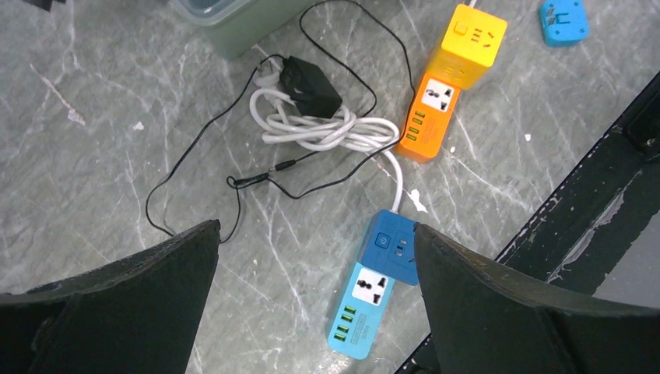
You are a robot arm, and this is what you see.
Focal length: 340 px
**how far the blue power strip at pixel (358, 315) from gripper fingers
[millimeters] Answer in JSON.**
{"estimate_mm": 259}

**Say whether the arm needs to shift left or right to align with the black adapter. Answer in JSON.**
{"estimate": "left"}

